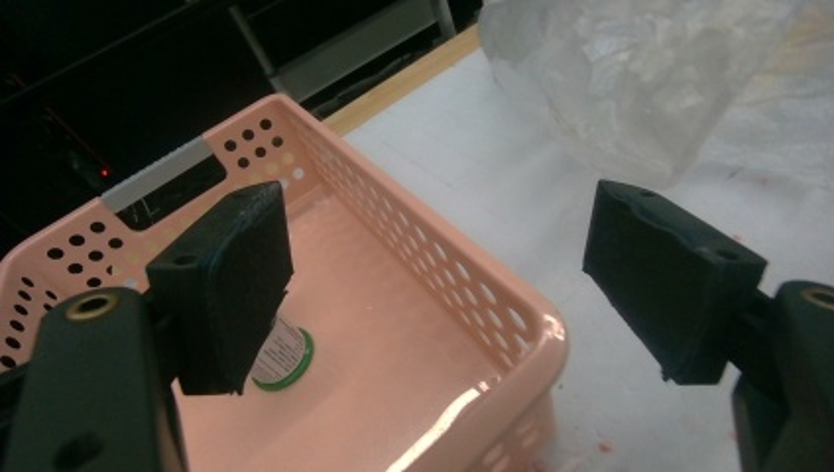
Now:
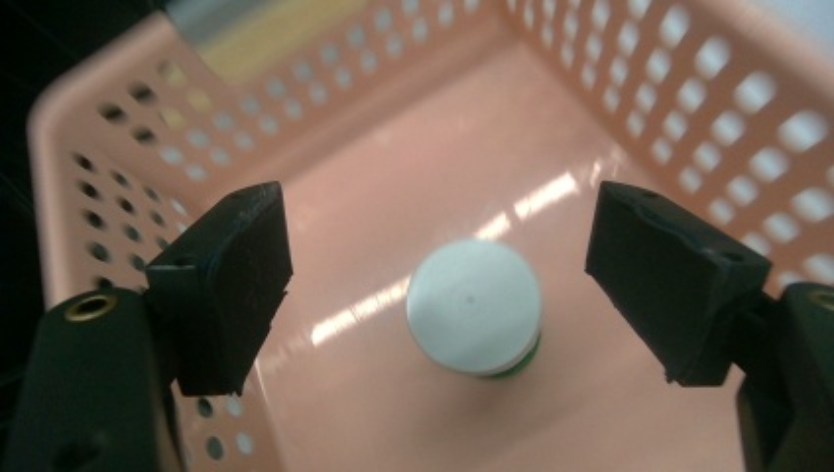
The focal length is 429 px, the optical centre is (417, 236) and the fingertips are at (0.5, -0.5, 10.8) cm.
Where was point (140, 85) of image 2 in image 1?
[78, 237]
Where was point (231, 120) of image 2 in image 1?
[138, 258]
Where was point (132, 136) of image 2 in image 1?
[67, 269]
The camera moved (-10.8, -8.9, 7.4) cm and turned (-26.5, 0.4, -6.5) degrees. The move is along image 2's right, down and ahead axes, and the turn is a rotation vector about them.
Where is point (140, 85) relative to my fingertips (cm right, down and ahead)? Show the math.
Match in image 1: (78, 237)
Lens distortion: small
With the camera's turn undone = (78, 237) rotated by (26.5, -0.4, 6.5) degrees = (39, -25)
Shift in y = -25 - 85 = -110 px
Pixels from centre = -25 - 236 = -261 px
Depth = (focal length · move down - pixels from centre · move ahead) / shift = (429 · (-8.9) - (-261) · 7.4) / (-110) = (-3818.1 - (-1931.4)) / (-110) = -1886.7 / (-110) = 17.2 cm
Right of the camera ≈ -11.3 cm
Down from the camera ≈ -6.2 cm
From the fingertips = (right, down, depth) - fingertips = (-11.3, -6.2, 17.2) - (0.5, -0.5, 10.8) = (-11.8, -5.7, 6.4) cm
If I closed now, would that point be between the fingertips? no
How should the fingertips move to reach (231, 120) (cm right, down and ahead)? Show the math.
Match in image 1: (138, 258)
Lens distortion: small
With the camera's turn undone = (138, 258) rotated by (26.5, -0.4, 6.5) degrees = (114, 11)
Shift in x = 114 - 231 = -117 px
Pixels from centre = 114 - 417 = -303 px
Depth = (focal length · move right - pixels from centre · move ahead) / shift = (429 · (-10.8) - (-303) · 7.4) / (-117) = (-4633.2 - (-2242.2)) / (-117) = -2391 / (-117) = 20.4 cm
Right of the camera ≈ -9.0 cm
Down from the camera ≈ -5.6 cm
From the fingertips = (right, down, depth) - fingertips = (-9.0, -5.6, 20.4) - (0.5, -0.5, 10.8) = (-9.5, -5.1, 9.6) cm
If I closed now, would that point be between the fingertips? no
